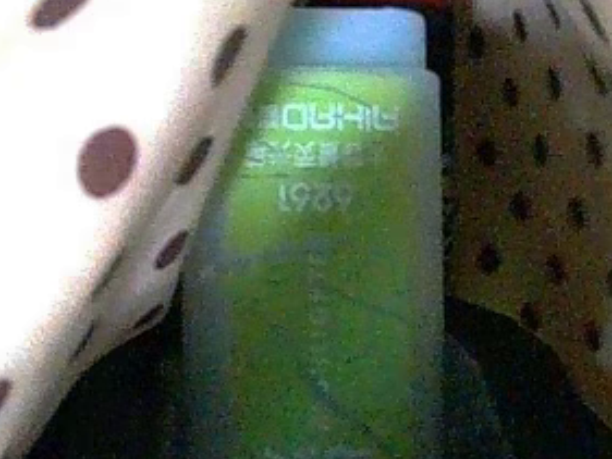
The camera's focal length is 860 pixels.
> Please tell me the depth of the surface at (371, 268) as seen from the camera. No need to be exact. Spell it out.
Eight centimetres
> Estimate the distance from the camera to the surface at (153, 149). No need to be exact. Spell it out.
Seven centimetres
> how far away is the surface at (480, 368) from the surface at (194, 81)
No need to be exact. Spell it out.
Four centimetres
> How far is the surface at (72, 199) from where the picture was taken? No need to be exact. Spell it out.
Six centimetres
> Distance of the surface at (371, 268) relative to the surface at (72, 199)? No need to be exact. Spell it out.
Three centimetres
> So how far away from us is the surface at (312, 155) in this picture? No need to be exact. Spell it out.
Eight centimetres
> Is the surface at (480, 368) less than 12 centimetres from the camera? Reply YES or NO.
YES
